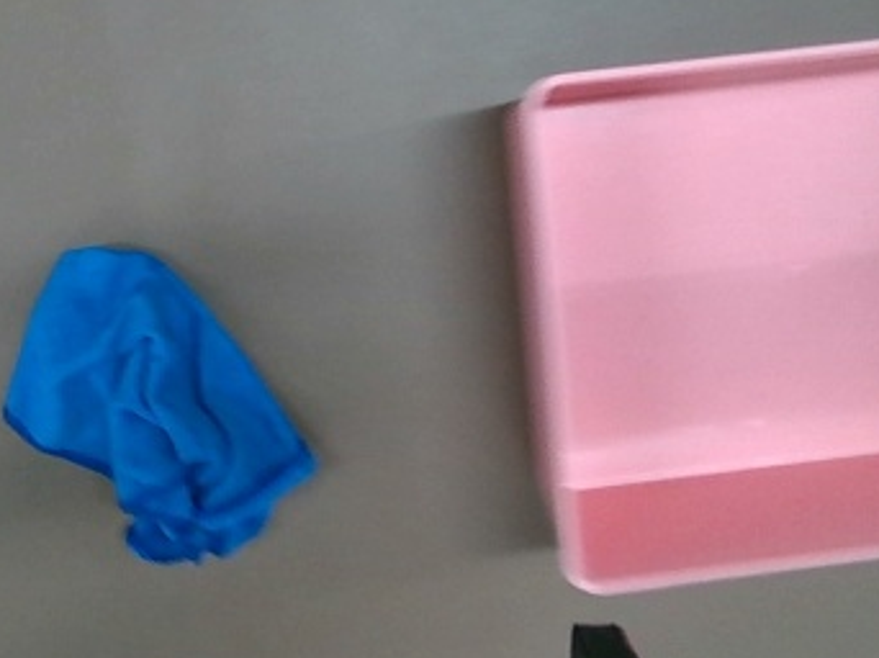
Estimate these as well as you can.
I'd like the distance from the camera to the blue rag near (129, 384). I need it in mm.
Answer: approx. 509 millimetres
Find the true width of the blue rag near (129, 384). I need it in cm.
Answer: approx. 10.5 centimetres
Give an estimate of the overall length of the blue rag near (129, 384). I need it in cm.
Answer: approx. 17.1 centimetres
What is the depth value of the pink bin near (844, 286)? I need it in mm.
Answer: approx. 537 millimetres
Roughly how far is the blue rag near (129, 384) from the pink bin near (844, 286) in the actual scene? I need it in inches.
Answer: approx. 15.2 inches
